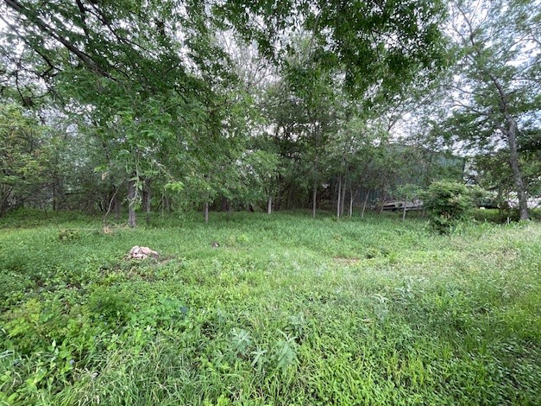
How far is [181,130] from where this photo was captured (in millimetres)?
2451

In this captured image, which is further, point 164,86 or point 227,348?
point 164,86

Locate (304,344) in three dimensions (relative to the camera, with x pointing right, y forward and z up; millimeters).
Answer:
(250, 1612, -1048)

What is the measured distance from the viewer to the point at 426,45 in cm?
221

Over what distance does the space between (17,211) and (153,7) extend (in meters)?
11.5

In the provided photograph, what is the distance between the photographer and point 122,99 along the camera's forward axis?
1846mm

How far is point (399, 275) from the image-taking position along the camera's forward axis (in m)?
2.81

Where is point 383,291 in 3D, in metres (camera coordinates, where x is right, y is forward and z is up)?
(1.22, 2.34, -0.95)

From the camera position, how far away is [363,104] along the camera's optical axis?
281 cm

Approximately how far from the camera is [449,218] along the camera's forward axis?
19.6ft

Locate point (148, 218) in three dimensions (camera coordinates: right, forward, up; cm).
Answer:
(-472, 844, -62)

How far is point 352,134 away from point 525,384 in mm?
7970

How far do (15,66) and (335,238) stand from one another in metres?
6.88

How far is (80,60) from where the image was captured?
2457 mm

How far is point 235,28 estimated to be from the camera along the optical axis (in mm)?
2726

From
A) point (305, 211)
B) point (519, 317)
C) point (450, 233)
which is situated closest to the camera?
point (519, 317)

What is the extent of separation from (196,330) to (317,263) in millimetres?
2729

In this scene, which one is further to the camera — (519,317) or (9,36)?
(9,36)

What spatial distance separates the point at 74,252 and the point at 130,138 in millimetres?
3834

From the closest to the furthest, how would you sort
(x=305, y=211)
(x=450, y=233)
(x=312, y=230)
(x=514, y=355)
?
(x=514, y=355) < (x=450, y=233) < (x=312, y=230) < (x=305, y=211)

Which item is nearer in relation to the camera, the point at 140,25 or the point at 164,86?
the point at 164,86

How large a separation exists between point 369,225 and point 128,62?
8470 millimetres

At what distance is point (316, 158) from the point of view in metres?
9.61
